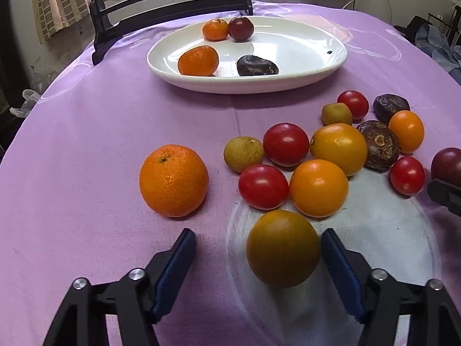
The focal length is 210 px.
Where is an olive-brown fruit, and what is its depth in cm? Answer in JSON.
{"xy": [282, 249], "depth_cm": 9.2}
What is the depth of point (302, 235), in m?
0.097
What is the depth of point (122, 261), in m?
0.112
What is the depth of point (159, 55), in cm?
22.4
